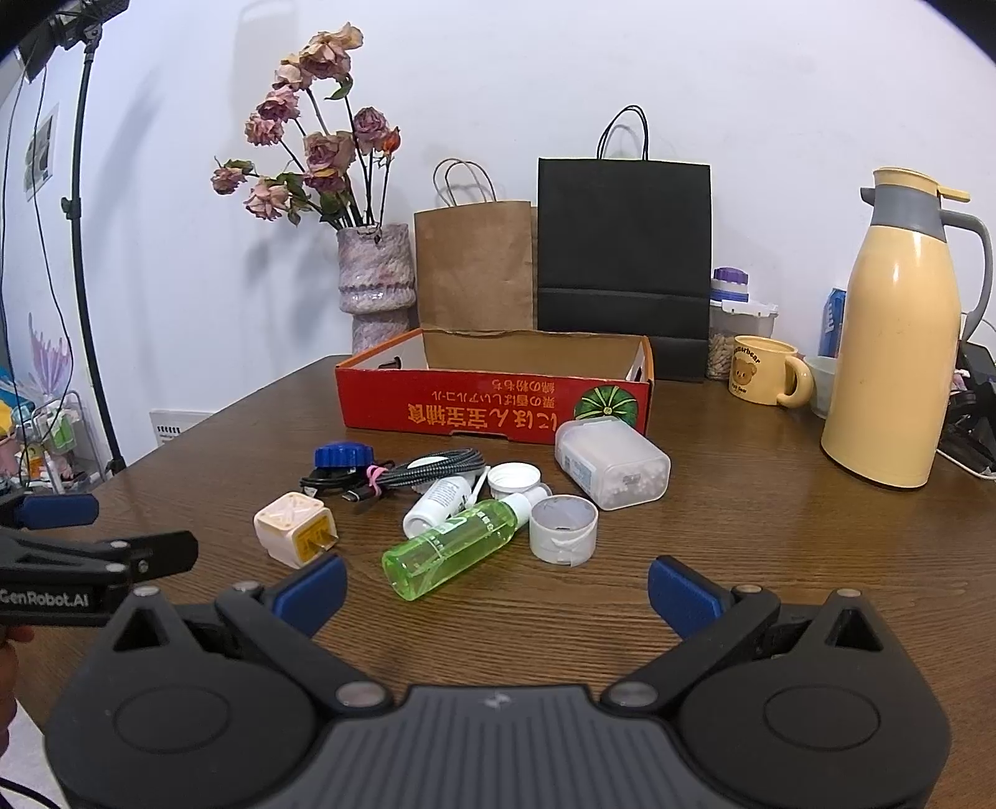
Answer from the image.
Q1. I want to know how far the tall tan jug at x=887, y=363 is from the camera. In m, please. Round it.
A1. Approx. 0.31 m

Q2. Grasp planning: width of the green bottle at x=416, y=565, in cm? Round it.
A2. Approx. 3 cm

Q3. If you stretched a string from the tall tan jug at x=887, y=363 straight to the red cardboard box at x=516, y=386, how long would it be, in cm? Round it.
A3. Approx. 37 cm

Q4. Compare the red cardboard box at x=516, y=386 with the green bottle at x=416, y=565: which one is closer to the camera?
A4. The green bottle

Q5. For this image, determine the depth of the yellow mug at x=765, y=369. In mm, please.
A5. Approx. 537 mm

